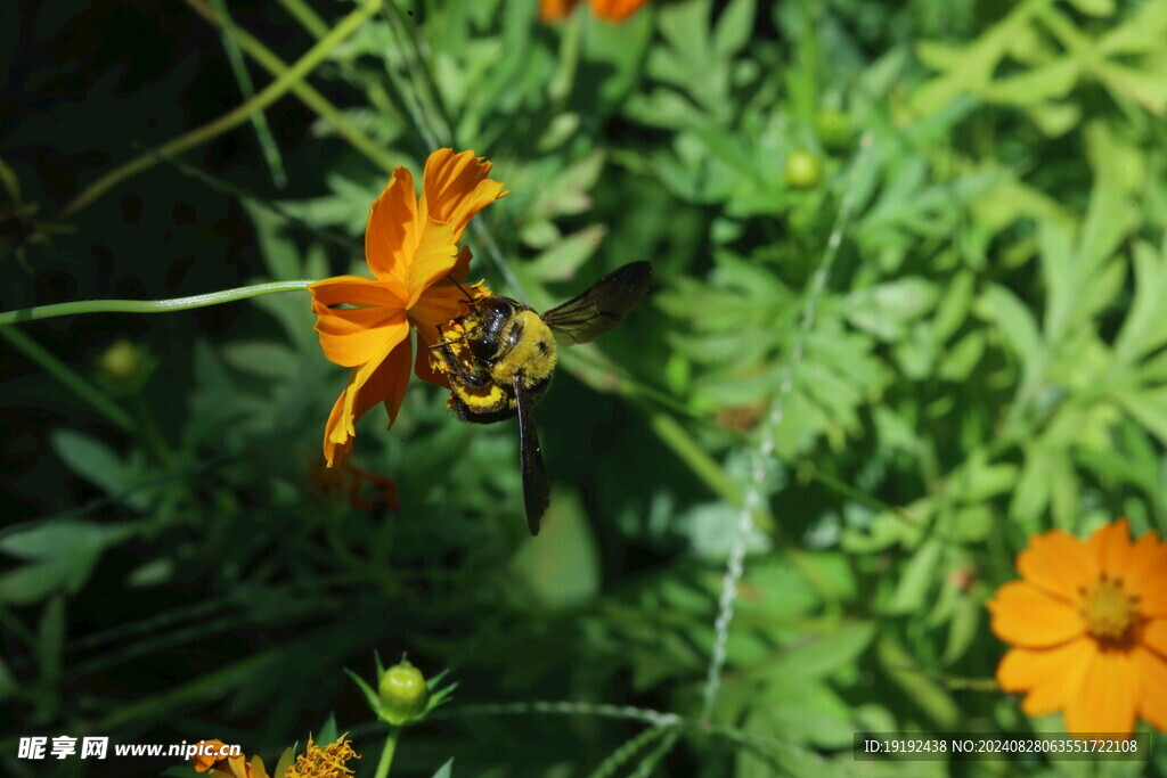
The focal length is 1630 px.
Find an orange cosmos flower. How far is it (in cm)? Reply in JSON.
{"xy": [401, 288], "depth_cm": 23.2}
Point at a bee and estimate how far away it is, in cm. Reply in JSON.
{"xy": [527, 359], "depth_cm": 25.8}
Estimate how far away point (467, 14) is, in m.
0.372
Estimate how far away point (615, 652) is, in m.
0.359
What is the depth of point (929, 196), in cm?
34.5
